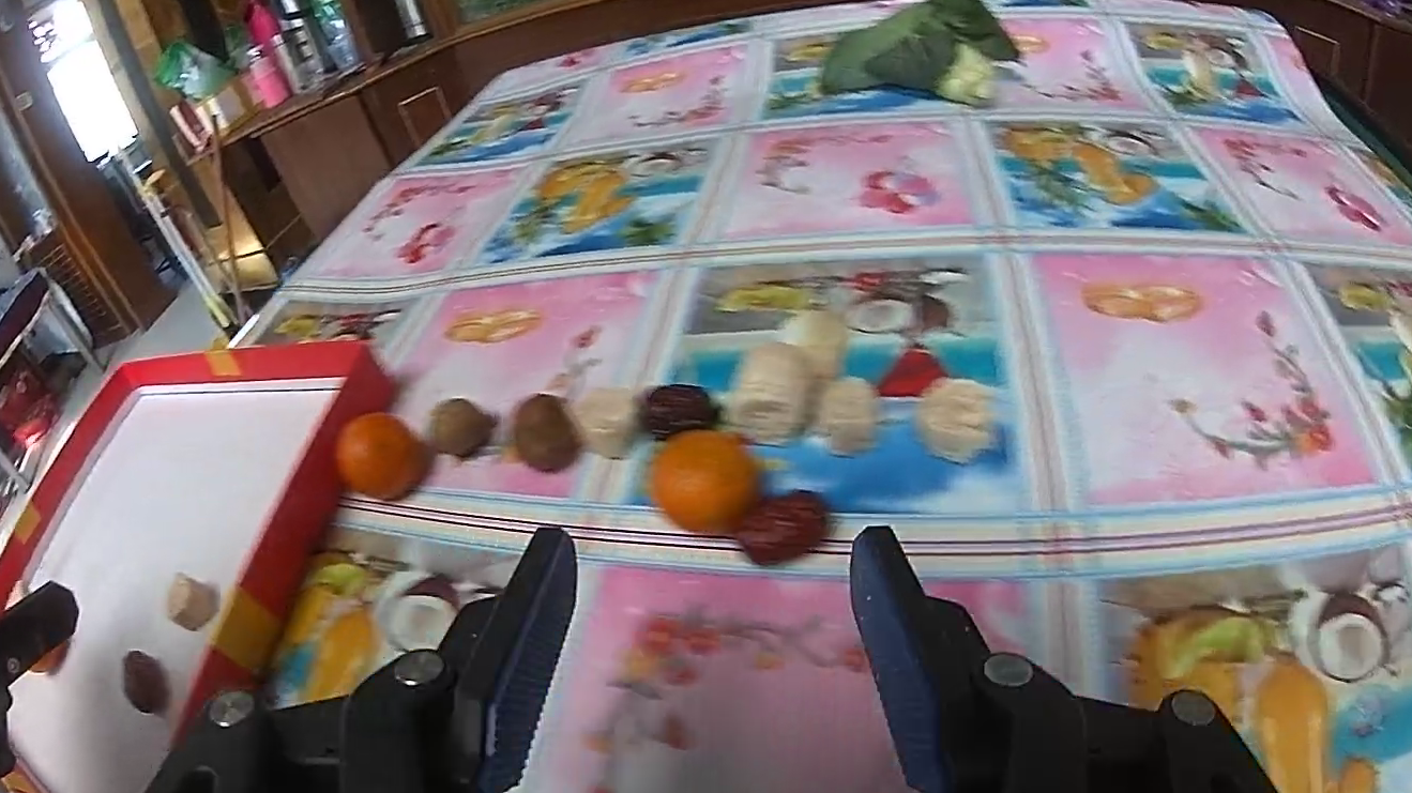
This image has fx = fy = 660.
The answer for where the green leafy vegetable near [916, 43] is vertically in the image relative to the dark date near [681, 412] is up.
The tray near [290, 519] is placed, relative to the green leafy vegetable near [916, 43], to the left in this shot.
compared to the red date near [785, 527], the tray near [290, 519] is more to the left in this shot.
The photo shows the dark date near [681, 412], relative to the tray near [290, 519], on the right.
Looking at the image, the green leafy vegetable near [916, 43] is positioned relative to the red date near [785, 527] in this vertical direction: up.
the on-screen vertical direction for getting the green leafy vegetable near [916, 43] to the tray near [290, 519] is down
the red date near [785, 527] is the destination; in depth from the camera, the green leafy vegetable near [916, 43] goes closer
